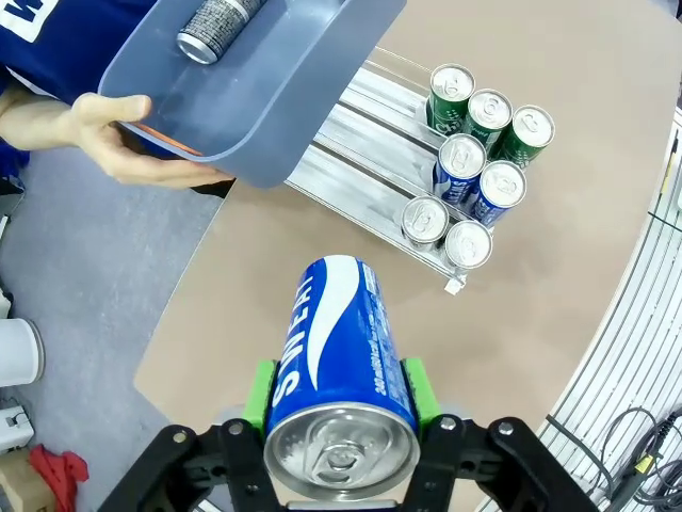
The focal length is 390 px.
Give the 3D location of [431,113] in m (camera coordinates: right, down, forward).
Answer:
(0.114, -0.187, 0.460)

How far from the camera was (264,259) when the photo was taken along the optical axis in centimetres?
57.3

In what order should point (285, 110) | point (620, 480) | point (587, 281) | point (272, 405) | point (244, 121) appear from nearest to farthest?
point (272, 405)
point (285, 110)
point (244, 121)
point (587, 281)
point (620, 480)

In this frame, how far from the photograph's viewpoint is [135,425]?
1.568m

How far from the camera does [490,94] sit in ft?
1.278

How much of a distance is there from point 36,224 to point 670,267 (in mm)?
2799

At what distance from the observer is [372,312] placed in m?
0.161

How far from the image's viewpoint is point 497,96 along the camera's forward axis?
1.274ft

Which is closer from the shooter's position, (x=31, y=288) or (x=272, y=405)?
(x=272, y=405)

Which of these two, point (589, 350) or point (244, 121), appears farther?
point (589, 350)

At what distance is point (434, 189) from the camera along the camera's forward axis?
1.626 feet

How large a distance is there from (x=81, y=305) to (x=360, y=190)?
1820 millimetres

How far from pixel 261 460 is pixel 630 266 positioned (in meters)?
0.747

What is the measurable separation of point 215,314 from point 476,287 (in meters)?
0.397

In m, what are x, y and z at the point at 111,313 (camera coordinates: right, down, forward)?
(-1.130, 0.260, 1.637)

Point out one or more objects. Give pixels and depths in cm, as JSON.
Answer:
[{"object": "dispenser", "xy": [357, 145], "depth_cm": 55.2}]

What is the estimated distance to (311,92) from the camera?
0.266 metres

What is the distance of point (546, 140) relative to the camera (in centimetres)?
37.4
